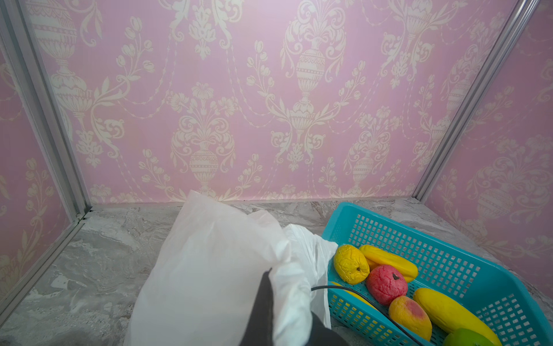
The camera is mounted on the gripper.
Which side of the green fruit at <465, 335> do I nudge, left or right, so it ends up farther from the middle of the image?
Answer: left
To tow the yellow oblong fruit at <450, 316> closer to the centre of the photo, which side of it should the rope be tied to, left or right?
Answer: left
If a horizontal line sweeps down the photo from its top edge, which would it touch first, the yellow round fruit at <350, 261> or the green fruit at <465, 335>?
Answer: the yellow round fruit
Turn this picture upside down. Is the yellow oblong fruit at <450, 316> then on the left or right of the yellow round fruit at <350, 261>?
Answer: left
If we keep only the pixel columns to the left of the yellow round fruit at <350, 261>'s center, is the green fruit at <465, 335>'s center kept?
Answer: no
